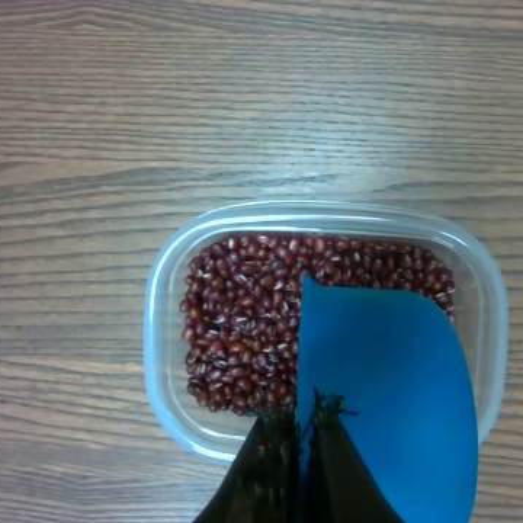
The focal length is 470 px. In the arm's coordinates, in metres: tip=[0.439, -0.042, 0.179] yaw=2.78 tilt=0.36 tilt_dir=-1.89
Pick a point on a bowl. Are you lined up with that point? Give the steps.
Bowl: at (209, 433)
Going straight down, the gripper lands at: (317, 298)
Gap right in the image ≈ -0.049 m
Gap up in the image ≈ -0.054 m
Image right, in the arm's axes = (cos(yaw), sin(yaw)) = (cos(2.78), sin(2.78)) = (-0.935, 0.354)
Image up, in the arm's axes = (-sin(yaw), cos(yaw)) = (-0.354, -0.935)
Move = gap right × image right + gap up × image up = -0.049 × (-0.935, 0.354) + (-0.054) × (-0.354, -0.935) = (0.065, 0.033) m
Target = tip + move = (0.439, -0.042) + (0.065, 0.033) = (0.504, -0.009) m
Length of the move = √(0.065² + 0.033²) = 0.073 m
Lined up (within 0.02 m)? 0.073 ≥ 0.02, so no
